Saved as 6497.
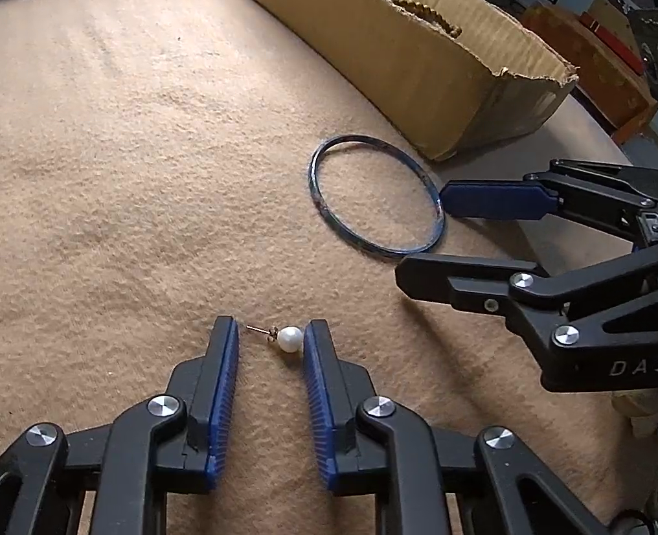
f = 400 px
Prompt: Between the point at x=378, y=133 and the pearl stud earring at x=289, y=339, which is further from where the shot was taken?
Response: The point at x=378, y=133 is the more distant one.

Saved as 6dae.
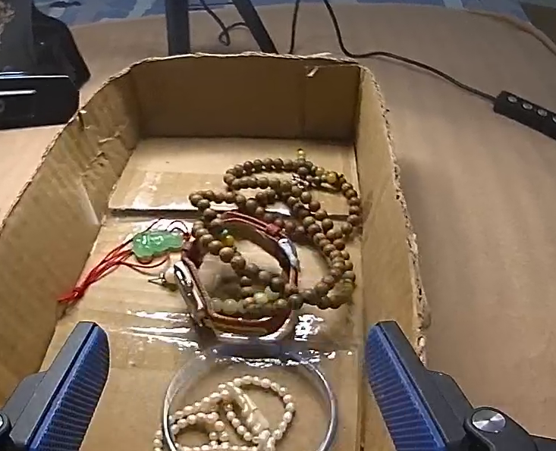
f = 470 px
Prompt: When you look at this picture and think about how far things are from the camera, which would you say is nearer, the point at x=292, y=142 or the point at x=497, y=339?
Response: Should be the point at x=497, y=339.

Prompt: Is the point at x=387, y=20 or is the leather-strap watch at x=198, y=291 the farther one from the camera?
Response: It's the point at x=387, y=20.

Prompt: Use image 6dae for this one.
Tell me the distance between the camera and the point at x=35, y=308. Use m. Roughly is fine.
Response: Close to 0.21 metres.

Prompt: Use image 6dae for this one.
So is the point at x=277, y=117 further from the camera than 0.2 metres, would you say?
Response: yes

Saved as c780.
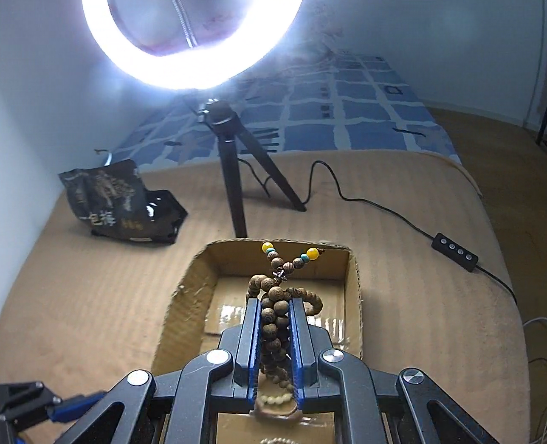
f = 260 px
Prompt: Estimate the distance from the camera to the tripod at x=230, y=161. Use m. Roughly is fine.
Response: 0.30 metres.

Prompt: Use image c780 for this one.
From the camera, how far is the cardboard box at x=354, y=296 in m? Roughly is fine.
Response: 0.23 metres, roughly.

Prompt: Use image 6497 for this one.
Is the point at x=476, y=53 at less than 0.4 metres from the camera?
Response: yes

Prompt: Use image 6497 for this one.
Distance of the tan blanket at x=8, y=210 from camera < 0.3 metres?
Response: yes

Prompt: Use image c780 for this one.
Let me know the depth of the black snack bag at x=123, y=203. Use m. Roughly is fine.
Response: The black snack bag at x=123, y=203 sits about 0.35 metres away.

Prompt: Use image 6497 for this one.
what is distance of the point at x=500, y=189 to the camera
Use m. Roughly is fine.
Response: Looks like 0.18 metres.

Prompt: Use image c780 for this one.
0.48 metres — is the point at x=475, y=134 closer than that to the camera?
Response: no

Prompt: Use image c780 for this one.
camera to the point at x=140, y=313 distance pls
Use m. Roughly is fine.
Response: The camera is 0.31 metres from the point at x=140, y=313.

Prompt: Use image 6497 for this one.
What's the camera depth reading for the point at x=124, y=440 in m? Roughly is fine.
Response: Maybe 0.06 metres.

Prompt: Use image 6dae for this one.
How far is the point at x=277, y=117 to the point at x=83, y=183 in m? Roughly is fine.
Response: I get 0.14 metres.

